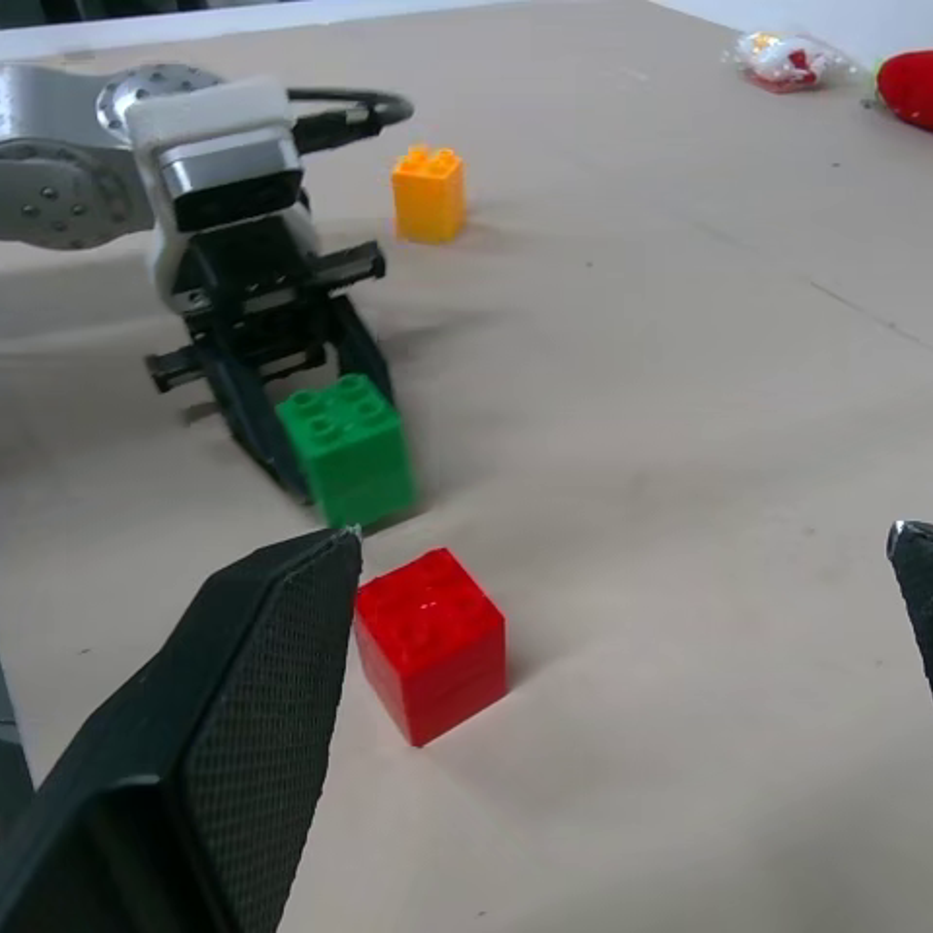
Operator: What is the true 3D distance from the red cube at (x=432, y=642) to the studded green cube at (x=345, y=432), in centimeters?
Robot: ~8.3cm
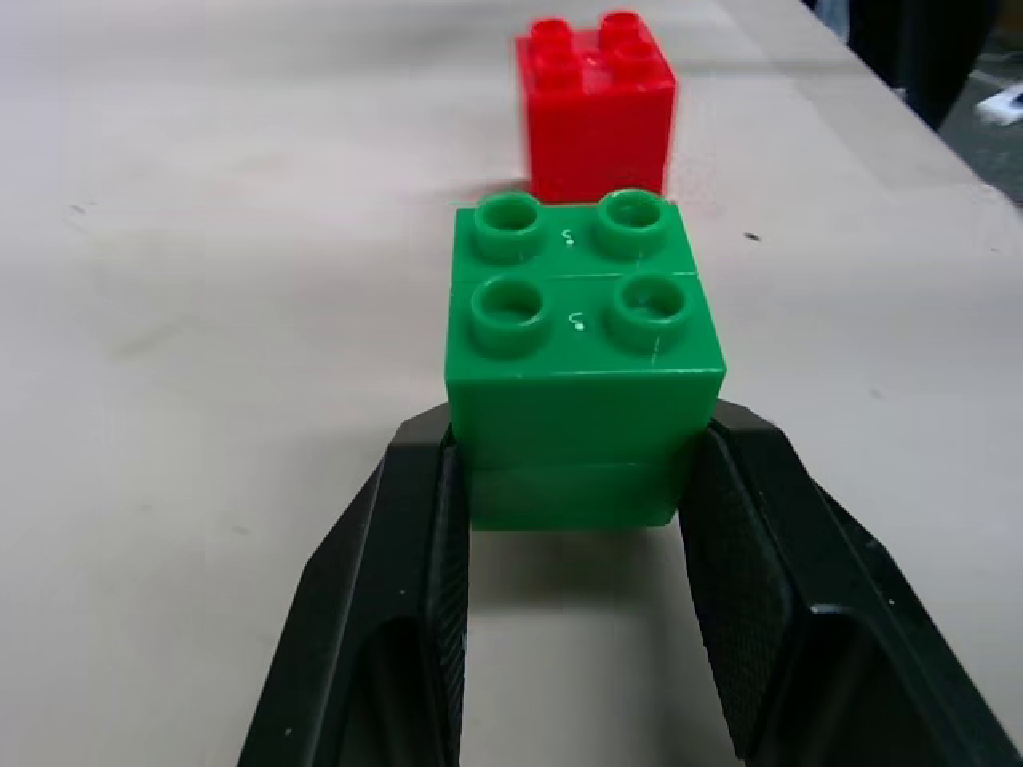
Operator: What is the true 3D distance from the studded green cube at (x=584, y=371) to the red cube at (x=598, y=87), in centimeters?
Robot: ~8.1cm
